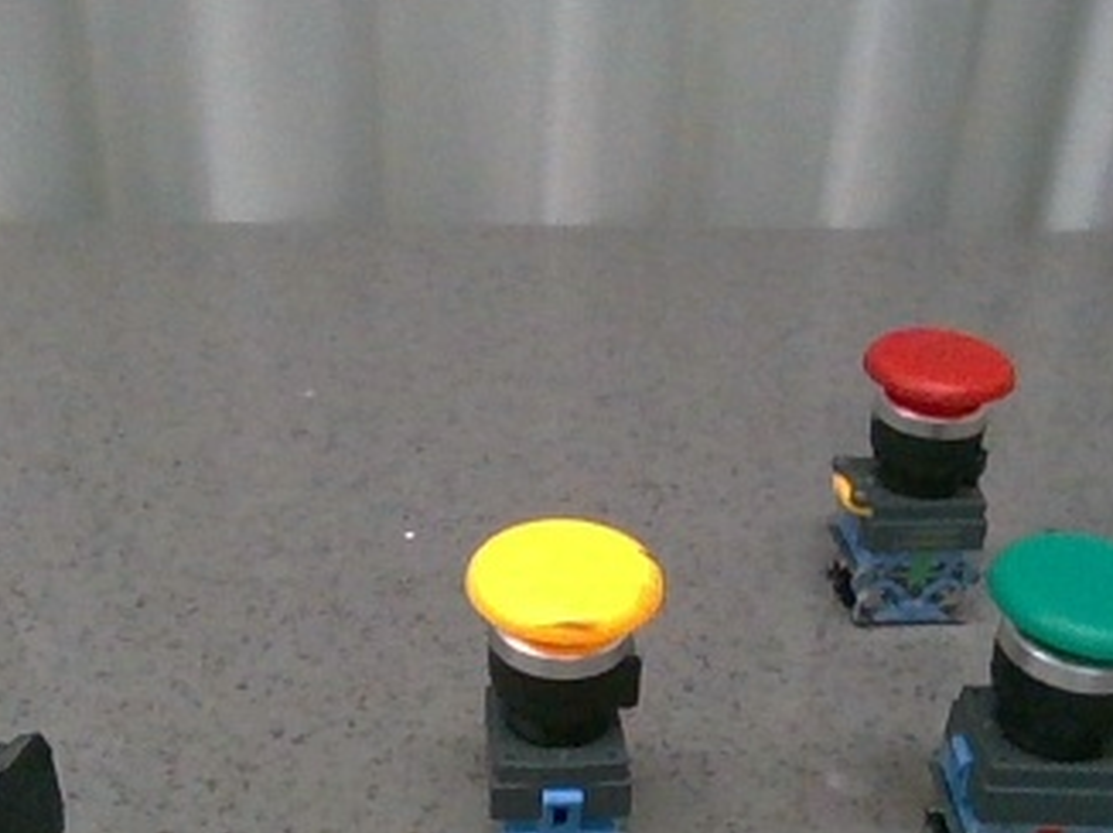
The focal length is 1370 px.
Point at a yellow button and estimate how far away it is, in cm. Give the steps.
Location: (561, 582)
Edge pixels: (468, 563), (661, 606)
Apparent size = √((661 - 468)² + (606 - 563)²) = 198 px
Actual size ≈ 3.9 cm
Depth = focal length × actual size / apparent size = 1370 × 3.9 / 198 = 27.0 cm
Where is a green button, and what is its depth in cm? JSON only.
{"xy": [1094, 599], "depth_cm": 25.2}
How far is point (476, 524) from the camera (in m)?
0.424
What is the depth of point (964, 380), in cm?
34.0
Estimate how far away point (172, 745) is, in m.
0.332
